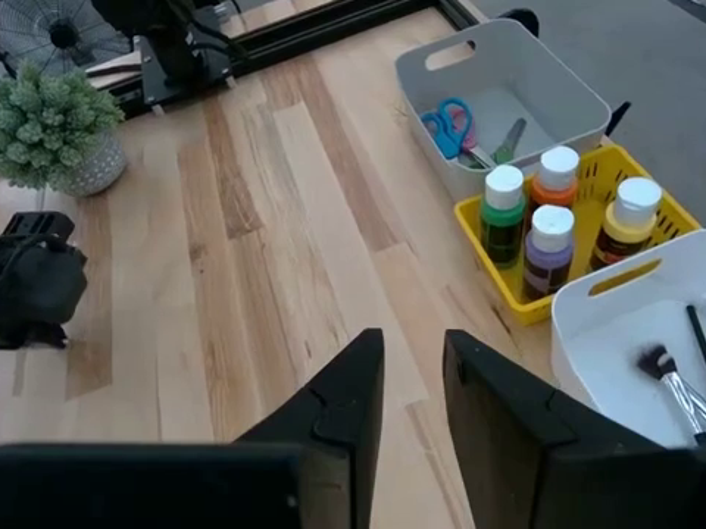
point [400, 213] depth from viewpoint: 484 millimeters
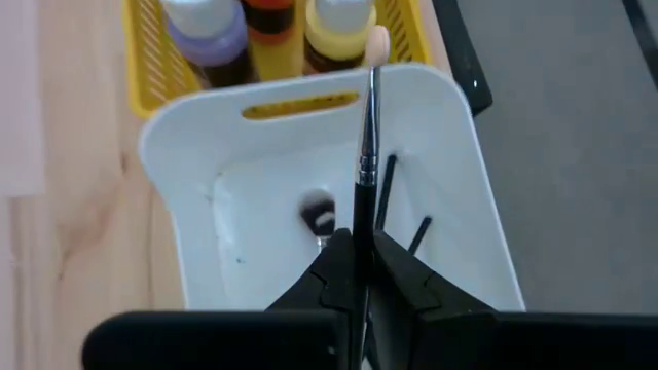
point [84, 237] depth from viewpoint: 198 millimeters
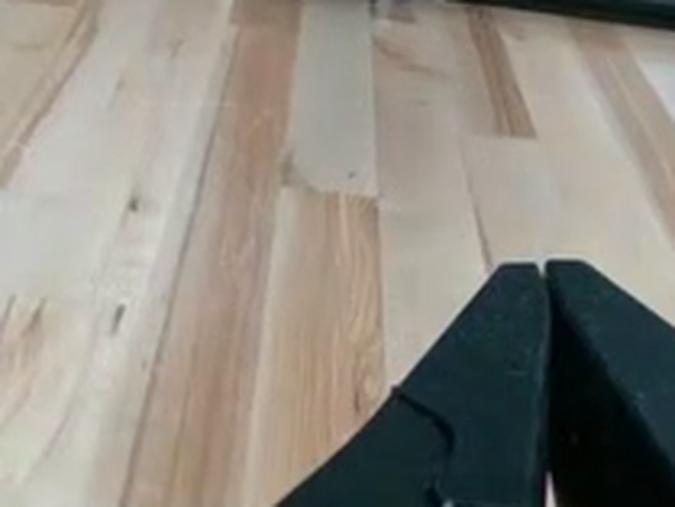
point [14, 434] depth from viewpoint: 332 millimeters
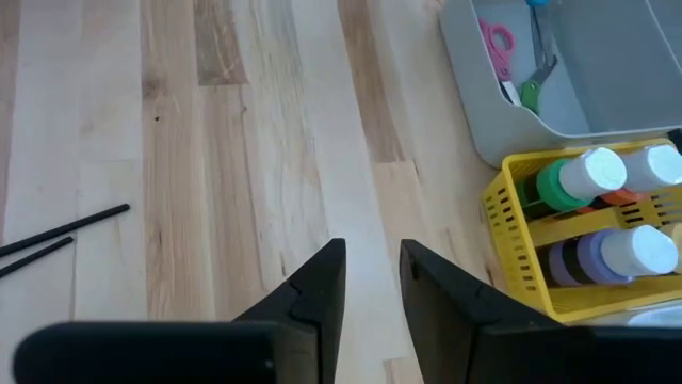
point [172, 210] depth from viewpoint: 255 millimeters
